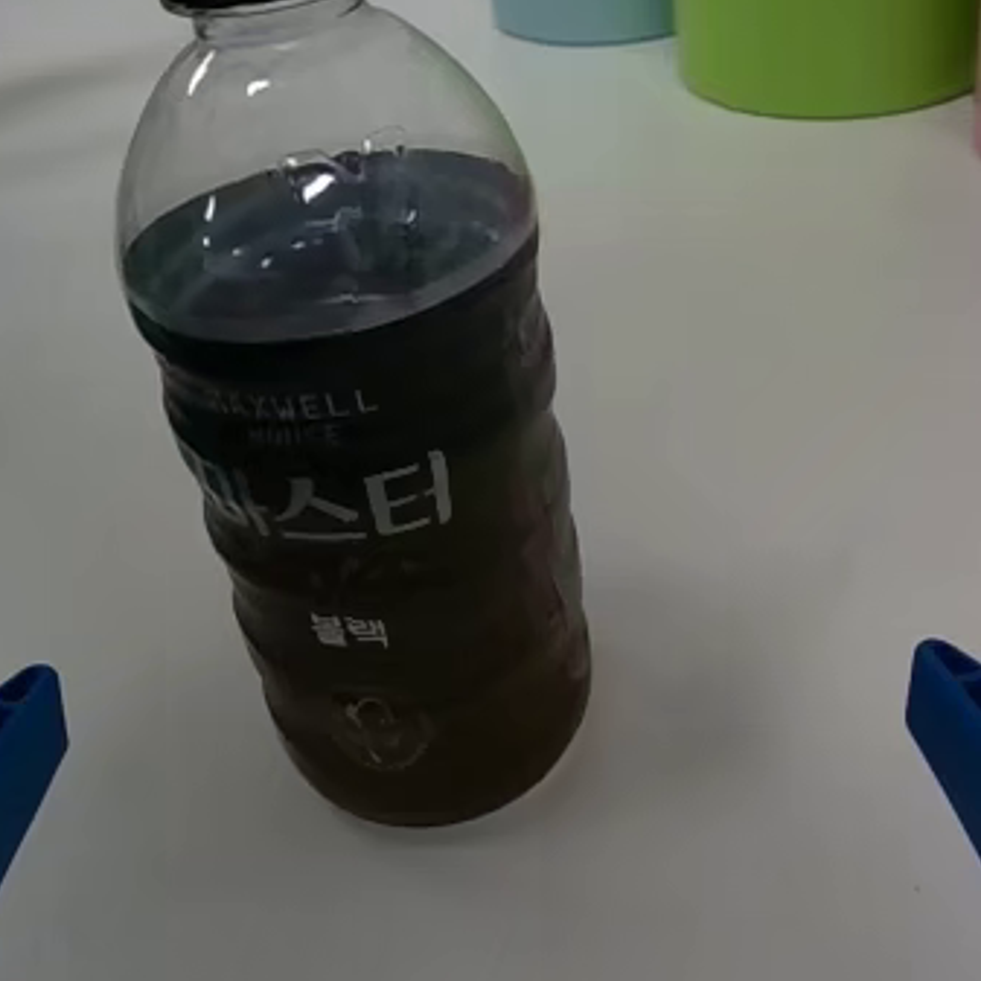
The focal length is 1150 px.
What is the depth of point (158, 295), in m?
0.169
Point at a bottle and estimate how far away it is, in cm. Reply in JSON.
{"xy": [333, 275], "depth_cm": 16.2}
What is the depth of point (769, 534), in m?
0.287
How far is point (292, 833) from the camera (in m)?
0.233
